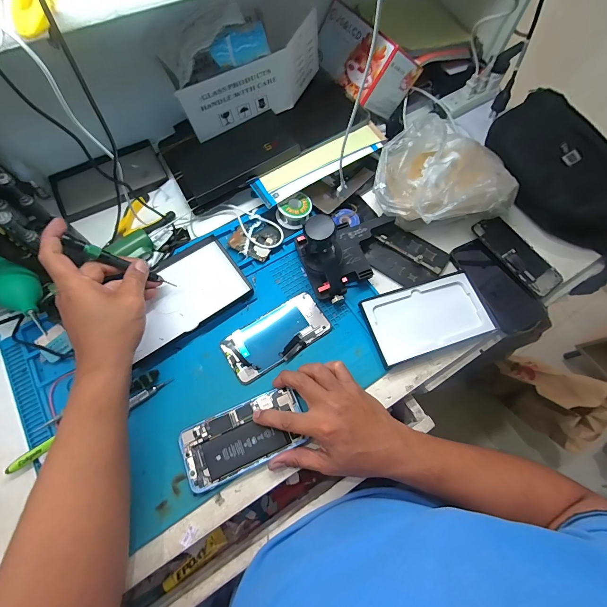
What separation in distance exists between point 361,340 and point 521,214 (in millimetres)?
356

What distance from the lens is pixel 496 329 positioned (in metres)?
0.432

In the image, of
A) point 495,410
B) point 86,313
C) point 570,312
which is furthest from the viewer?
point 570,312

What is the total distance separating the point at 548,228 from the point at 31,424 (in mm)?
788

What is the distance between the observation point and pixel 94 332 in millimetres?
307

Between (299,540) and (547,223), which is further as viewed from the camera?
(547,223)

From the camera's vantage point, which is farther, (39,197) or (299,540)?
(39,197)

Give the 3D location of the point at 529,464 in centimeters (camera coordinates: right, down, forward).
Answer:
(27.0, 19.3, 36.7)

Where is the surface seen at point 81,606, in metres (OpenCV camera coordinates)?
(-0.179, 0.245, 0.247)

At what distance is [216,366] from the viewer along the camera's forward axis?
412 mm

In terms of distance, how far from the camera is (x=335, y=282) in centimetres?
40.3

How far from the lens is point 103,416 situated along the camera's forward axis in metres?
0.298

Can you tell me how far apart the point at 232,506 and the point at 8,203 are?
470 mm

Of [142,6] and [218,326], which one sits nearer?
[142,6]

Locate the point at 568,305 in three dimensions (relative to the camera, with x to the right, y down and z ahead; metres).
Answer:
(1.039, 0.006, 1.202)

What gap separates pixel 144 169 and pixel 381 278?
449 mm

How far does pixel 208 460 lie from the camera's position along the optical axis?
0.363 metres

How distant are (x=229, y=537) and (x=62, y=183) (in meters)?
0.608

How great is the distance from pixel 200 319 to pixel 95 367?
14.5 cm

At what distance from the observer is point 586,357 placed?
1059 millimetres

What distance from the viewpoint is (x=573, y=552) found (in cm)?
21.1

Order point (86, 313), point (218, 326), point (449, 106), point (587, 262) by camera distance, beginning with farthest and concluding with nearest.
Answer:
point (449, 106) → point (587, 262) → point (218, 326) → point (86, 313)

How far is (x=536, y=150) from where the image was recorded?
1.613 ft
